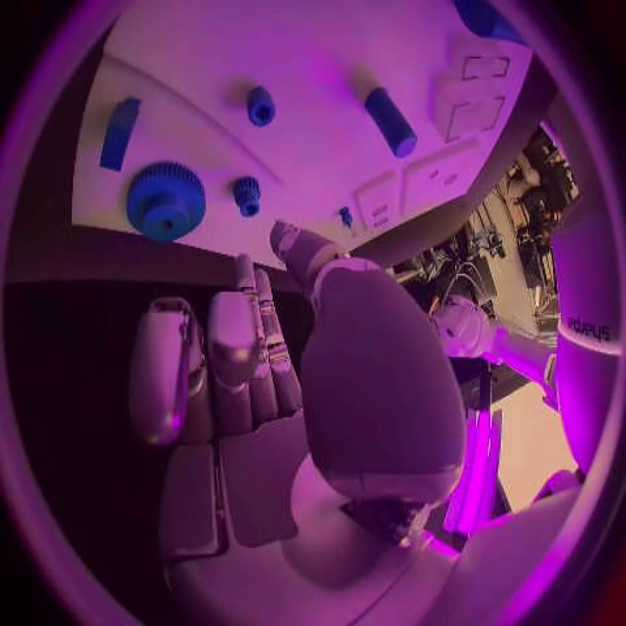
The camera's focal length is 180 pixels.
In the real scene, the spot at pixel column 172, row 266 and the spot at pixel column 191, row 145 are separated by 15 centimeters, point to point.
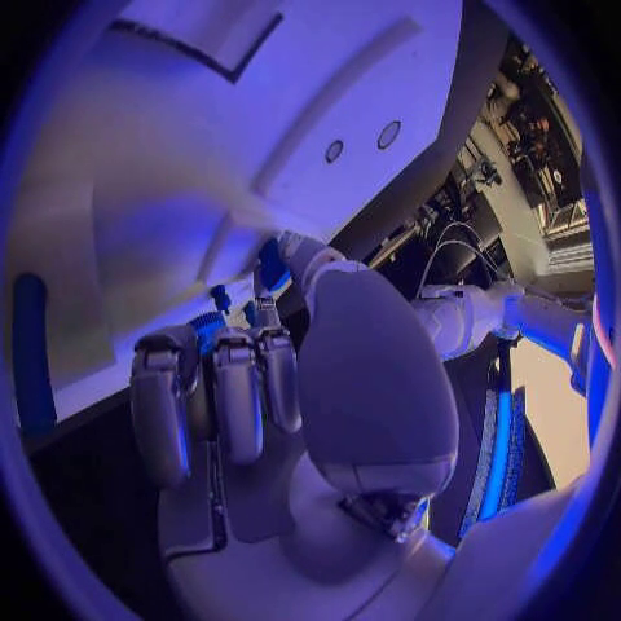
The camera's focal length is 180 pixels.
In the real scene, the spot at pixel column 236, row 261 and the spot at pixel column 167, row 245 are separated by 5 centimeters, point to point.
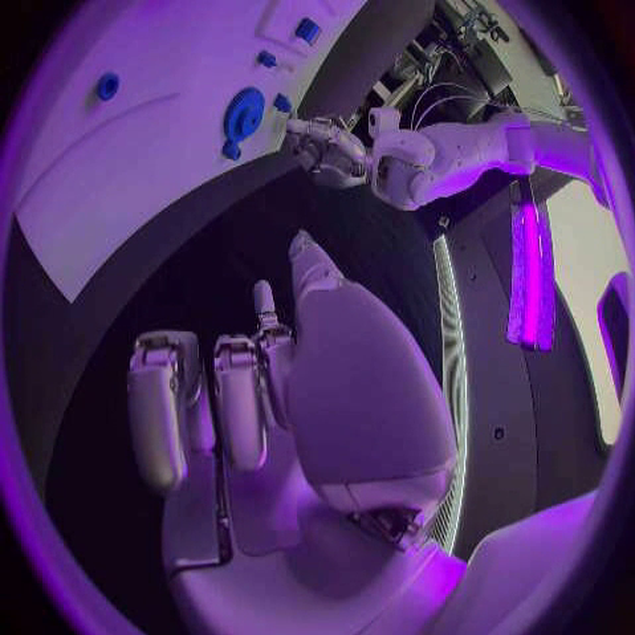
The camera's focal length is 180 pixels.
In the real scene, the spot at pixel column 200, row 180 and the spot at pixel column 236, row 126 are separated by 8 centimeters, point to point.
